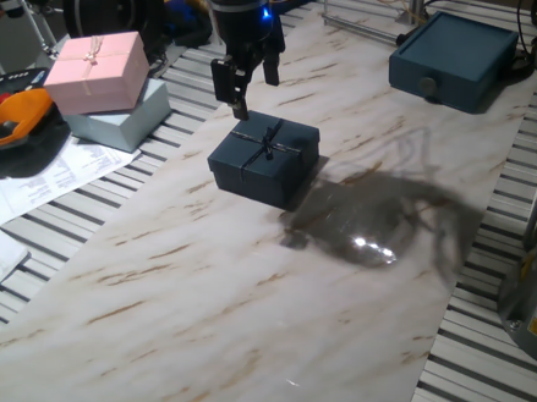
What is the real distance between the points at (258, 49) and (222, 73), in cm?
7.6
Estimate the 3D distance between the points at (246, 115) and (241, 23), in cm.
13.7
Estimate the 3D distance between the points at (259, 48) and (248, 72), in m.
0.042
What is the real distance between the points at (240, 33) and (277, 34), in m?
0.106
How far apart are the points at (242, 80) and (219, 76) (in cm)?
3.7
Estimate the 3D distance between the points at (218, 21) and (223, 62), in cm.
5.2
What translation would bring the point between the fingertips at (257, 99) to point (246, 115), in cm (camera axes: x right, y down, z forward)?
-1.1, 3.0, -3.7
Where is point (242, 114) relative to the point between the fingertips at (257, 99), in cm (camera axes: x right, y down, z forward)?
-1.6, 2.9, -3.9
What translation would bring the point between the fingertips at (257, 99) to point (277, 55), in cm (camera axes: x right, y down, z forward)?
3.1, -6.2, -1.4
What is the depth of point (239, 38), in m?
0.722
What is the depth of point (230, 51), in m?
0.742
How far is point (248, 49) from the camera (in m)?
0.755
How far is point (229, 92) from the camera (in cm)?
74.6
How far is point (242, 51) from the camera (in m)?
0.744
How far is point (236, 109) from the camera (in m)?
0.789
